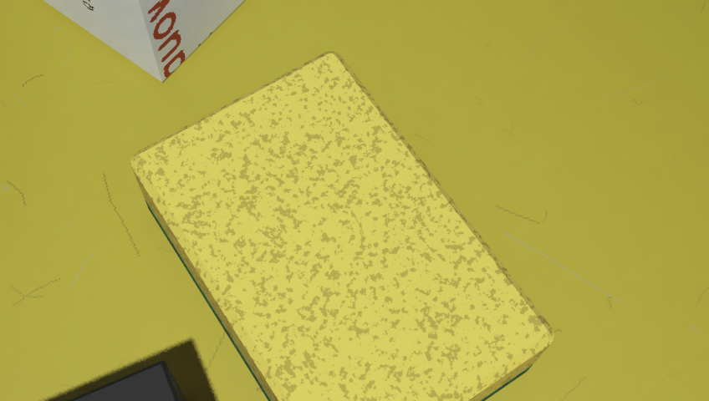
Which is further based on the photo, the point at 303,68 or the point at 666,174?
the point at 666,174

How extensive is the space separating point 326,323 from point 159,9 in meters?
0.10

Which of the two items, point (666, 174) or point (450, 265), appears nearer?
point (450, 265)

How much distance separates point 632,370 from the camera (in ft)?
0.74

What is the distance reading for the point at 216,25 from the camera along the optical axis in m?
0.26

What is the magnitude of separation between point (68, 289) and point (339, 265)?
74mm

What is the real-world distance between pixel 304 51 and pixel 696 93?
116mm

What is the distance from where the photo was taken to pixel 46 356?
221 mm

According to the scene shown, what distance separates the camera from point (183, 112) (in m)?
0.25

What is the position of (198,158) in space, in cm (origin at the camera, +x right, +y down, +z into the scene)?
(-3.8, -1.0, 21.5)

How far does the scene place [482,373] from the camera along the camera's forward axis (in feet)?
0.64

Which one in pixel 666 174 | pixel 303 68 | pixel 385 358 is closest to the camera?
pixel 385 358

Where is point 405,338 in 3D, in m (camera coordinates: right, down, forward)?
(0.011, 0.031, 0.198)

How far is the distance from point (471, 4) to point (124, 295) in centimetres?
13.4

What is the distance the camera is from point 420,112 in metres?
0.26

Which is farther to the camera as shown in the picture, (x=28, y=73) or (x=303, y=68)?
(x=28, y=73)

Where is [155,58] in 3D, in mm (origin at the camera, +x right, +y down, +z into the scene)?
(-54, -39, 244)

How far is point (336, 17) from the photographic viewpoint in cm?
26.8

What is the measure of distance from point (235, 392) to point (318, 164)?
0.195 ft

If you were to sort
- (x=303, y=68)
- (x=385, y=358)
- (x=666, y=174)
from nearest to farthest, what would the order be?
(x=385, y=358)
(x=303, y=68)
(x=666, y=174)

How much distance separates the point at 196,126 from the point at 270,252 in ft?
0.12

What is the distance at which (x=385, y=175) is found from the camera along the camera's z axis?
21.5cm

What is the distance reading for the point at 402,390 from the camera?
0.634 ft
